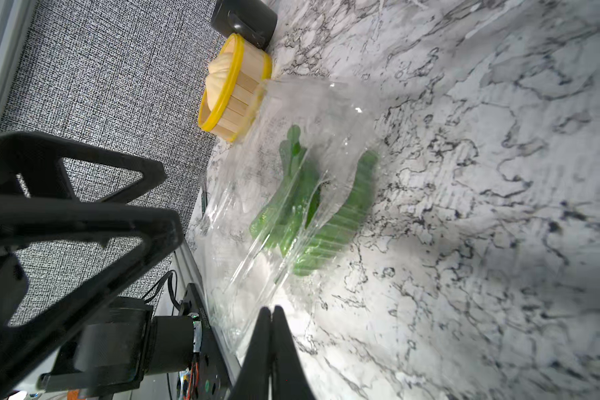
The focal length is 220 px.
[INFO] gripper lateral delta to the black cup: Left: 5.0 cm.
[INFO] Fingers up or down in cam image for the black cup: Up.
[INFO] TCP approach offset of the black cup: 40.0 cm.
